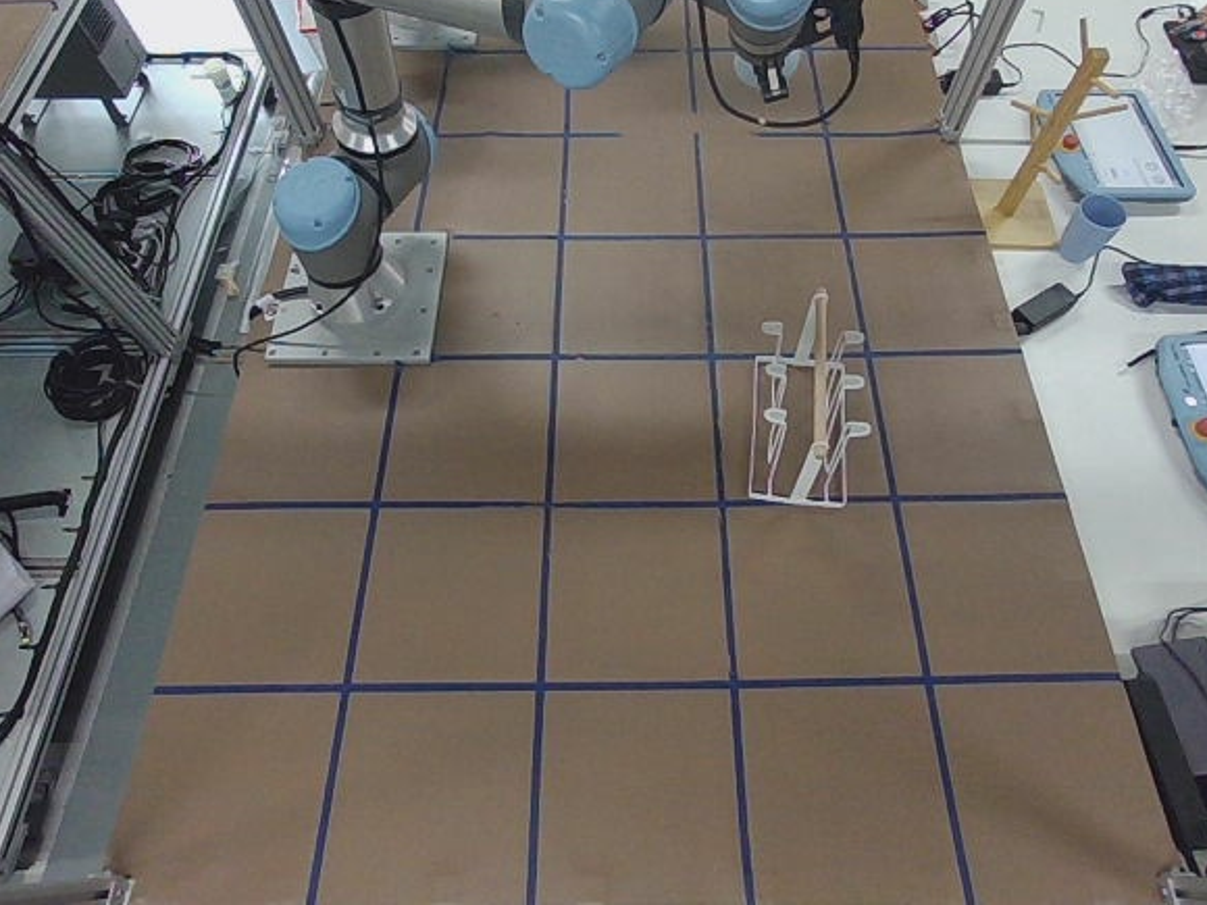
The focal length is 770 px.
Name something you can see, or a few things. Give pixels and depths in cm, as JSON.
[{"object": "black coiled cable bundle", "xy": [88, 379], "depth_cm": 198.5}, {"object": "blue plaid pencil case", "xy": [1149, 283], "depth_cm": 130.3}, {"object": "wooden mug tree stand", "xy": [1022, 207], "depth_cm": 139.6}, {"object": "black power adapter", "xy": [1058, 298], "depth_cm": 130.3}, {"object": "white wire cup rack", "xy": [795, 433], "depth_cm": 111.2}]
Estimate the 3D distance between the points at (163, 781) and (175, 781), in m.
0.013
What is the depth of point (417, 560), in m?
1.027
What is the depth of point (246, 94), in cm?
242.8
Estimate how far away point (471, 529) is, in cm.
104.7
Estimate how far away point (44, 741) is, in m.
1.535
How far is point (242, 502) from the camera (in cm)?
106.3
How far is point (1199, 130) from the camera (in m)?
1.524
